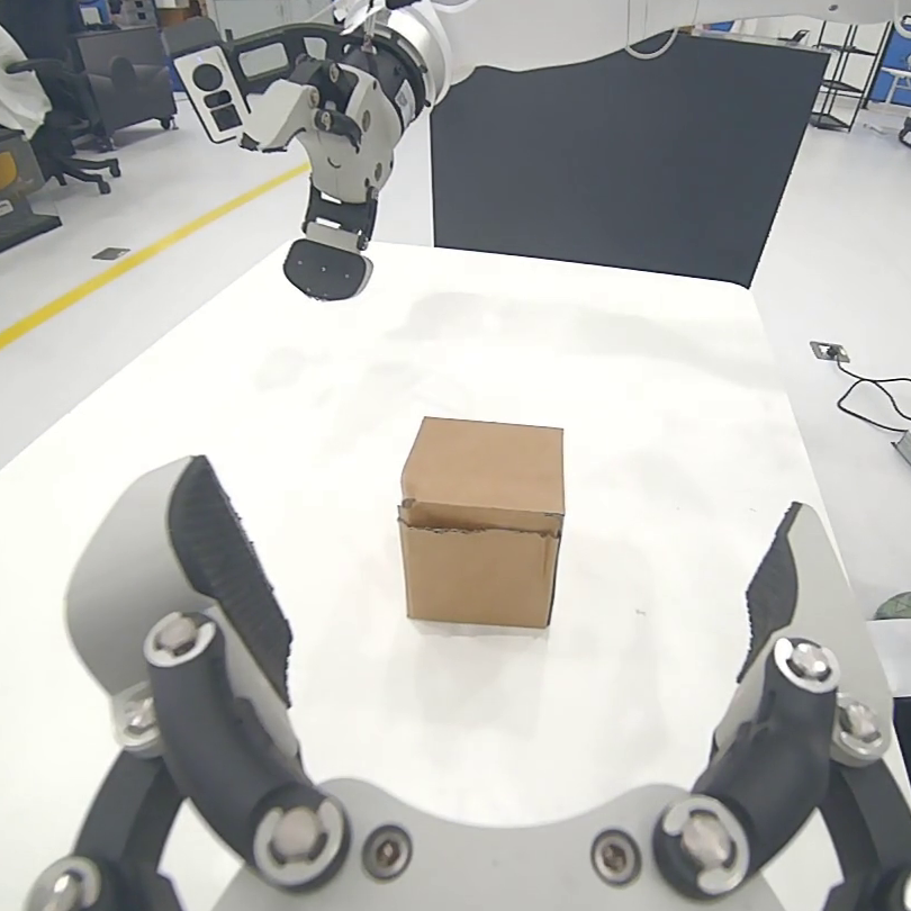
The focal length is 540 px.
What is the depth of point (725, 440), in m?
0.431
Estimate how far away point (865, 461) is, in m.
1.527
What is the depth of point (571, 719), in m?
0.260
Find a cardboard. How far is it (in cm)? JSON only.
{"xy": [480, 511], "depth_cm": 23.9}
